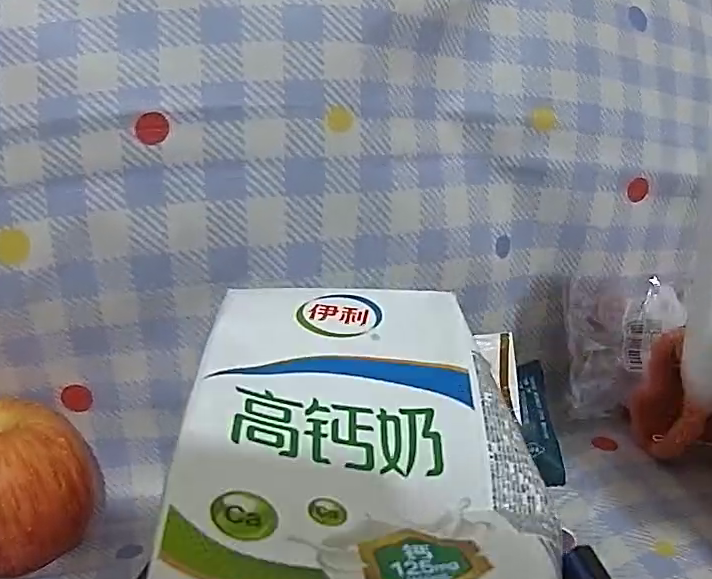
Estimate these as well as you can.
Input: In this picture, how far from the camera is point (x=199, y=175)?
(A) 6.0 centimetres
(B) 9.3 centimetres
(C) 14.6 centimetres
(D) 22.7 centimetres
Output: D
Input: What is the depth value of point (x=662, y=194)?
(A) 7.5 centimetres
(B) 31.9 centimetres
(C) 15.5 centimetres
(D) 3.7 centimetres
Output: B
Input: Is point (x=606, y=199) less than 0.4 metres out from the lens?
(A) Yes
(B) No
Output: A
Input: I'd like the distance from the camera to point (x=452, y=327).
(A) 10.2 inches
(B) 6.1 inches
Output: B
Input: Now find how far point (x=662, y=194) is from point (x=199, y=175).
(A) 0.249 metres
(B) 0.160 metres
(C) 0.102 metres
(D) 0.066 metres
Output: A
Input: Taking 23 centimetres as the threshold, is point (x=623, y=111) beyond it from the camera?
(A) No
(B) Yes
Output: B
